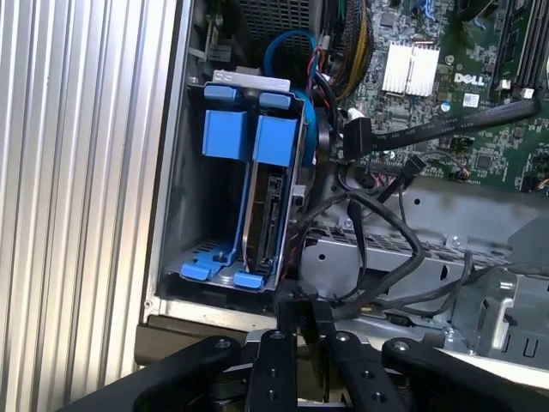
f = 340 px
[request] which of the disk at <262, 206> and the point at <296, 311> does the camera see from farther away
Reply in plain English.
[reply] Depth comparison of the disk at <262, 206> and the point at <296, 311>: the farther is the disk at <262, 206>.
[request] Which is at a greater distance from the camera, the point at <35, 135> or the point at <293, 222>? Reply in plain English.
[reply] Ranking the point at <35, 135> and the point at <293, 222> by depth, the farther comes out as the point at <35, 135>.
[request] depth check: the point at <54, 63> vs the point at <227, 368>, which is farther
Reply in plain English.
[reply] Between the point at <54, 63> and the point at <227, 368>, the object deeper in the scene is the point at <54, 63>.
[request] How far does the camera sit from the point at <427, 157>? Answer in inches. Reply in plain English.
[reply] From the lens, the point at <427, 157> is about 12.3 inches away.
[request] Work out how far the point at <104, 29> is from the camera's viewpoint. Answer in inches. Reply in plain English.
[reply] The distance between the lens and the point at <104, 29> is 13.7 inches.
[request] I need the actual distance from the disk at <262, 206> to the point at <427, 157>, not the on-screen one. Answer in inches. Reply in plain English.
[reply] The 3D distance between the disk at <262, 206> and the point at <427, 157> comes to 7.6 inches.
